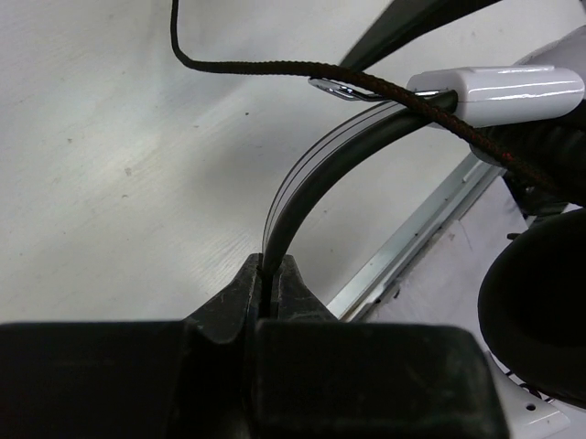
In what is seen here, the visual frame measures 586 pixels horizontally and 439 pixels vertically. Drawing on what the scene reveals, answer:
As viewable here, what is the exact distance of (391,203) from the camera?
15.08 inches

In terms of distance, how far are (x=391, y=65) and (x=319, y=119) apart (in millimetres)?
115

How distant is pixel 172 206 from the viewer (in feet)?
0.971

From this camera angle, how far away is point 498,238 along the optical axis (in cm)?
44.2

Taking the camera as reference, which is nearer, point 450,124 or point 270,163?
point 450,124

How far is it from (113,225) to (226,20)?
0.206m

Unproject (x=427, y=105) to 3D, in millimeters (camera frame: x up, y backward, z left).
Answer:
(34, -103, -41)

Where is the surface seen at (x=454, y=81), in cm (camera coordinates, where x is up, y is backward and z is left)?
(4.2, -10.5, -5.0)

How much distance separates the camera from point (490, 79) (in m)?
0.103

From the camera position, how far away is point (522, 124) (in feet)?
0.394

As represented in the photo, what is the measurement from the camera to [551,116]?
0.359ft

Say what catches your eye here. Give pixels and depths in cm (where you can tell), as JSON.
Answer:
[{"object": "black cushion", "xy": [540, 311], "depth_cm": 16.5}, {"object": "cord", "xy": [301, 69]}, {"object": "headband", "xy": [307, 178], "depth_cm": 11.4}]

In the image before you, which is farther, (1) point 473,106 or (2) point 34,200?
(2) point 34,200

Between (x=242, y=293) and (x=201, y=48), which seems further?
(x=201, y=48)

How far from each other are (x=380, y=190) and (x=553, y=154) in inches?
10.40

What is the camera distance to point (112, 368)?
0.104 ft

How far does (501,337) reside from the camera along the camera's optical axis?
0.565 ft

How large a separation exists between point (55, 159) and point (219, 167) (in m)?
0.123
